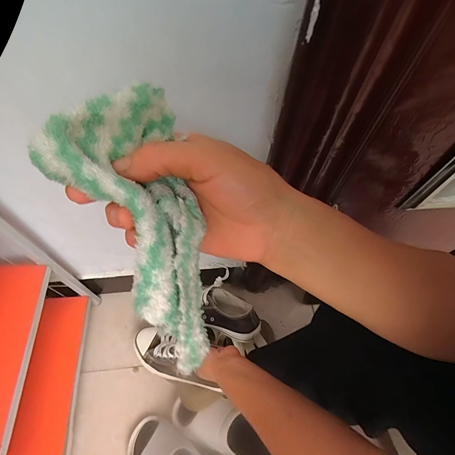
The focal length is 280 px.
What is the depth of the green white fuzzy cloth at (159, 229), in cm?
14.6
